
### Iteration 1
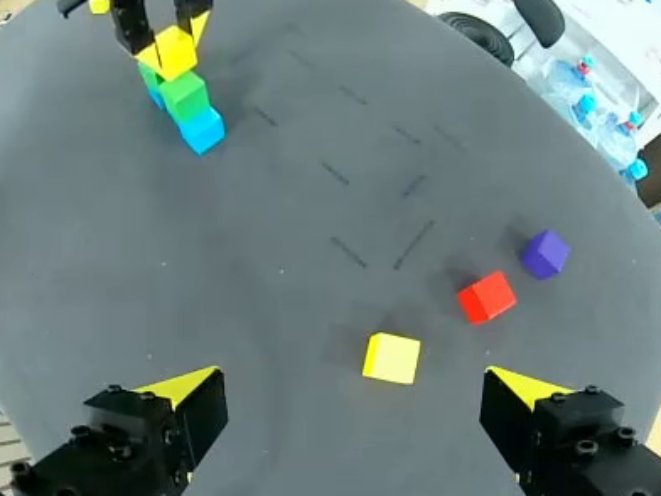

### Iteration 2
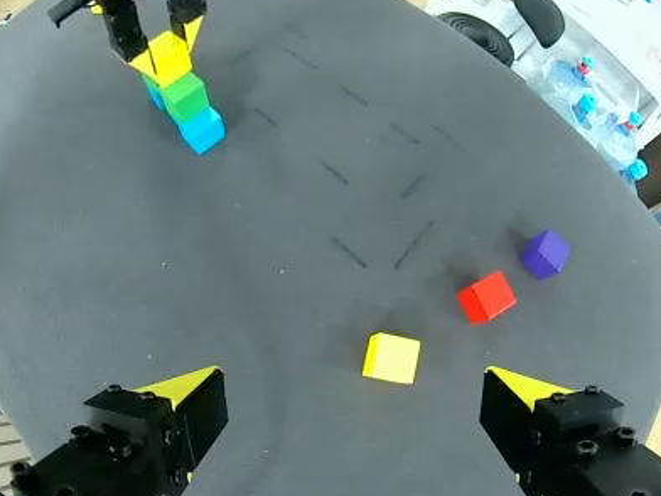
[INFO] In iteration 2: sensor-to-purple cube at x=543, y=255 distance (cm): 27
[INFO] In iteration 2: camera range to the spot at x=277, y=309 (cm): 26
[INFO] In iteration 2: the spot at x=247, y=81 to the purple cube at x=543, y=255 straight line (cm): 33
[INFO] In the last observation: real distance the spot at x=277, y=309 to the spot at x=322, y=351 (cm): 5
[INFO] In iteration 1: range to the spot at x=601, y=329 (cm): 28
